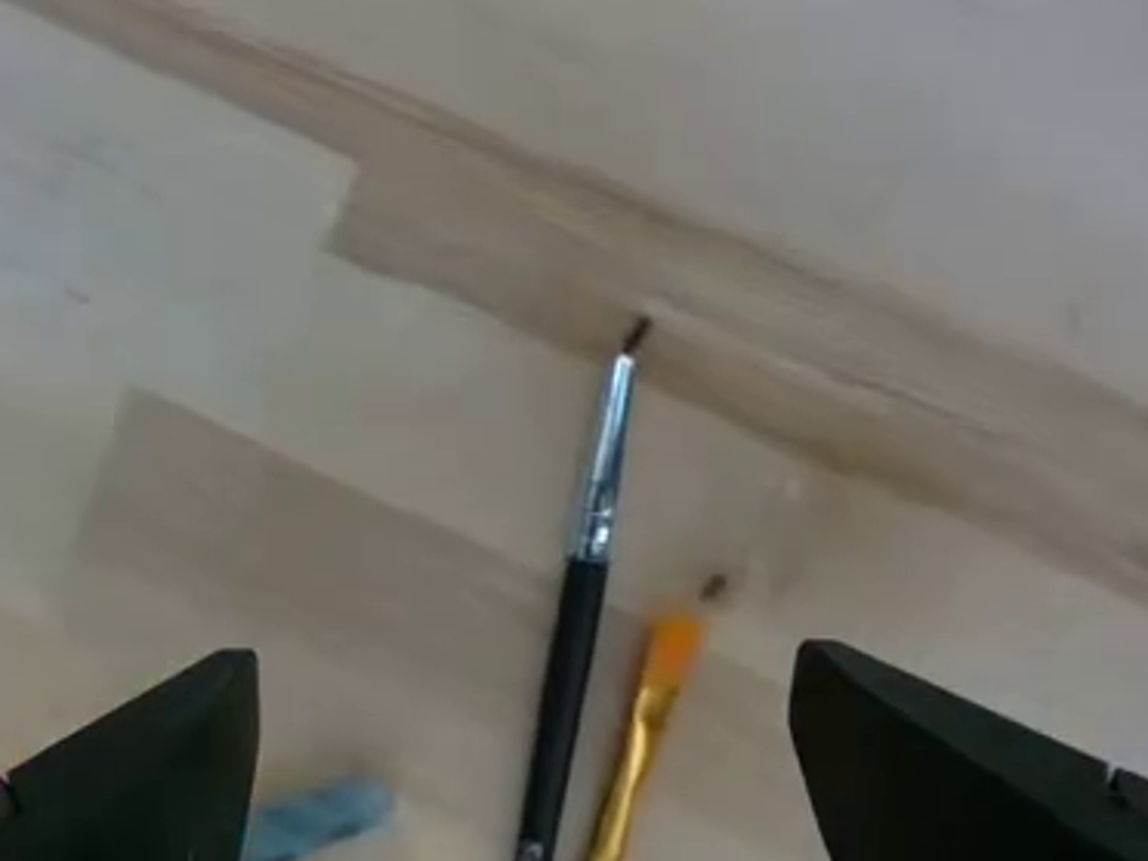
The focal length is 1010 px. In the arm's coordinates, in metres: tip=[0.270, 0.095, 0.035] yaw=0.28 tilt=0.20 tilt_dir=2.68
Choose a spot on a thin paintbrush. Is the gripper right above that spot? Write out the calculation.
Thin paintbrush: pixel (578, 603)
Where the gripper would land: (569, 572)
Error right in the image ≈ 0.002 m
Error up in the image ≈ -0.005 m
Image right, in the arm's axes = (cos(yaw), sin(yaw)) = (cos(0.28), sin(0.28)) = (0.961, 0.276)
Image up, in the arm's axes = (-sin(yaw), cos(yaw)) = (-0.276, 0.961)
Move = error right × image right + error up × image up = 0.002 × (0.961, 0.276) + (-0.005) × (-0.276, 0.961) = (0.003, -0.004) m
New position = tip + move = (0.270, 0.095) + (0.003, -0.004) = (0.273, 0.091) m
Length of the move = √(0.003² + (-0.004)²) = 0.005 m
Lined up (within 0.02 m)? 0.005 < 0.02, so yes
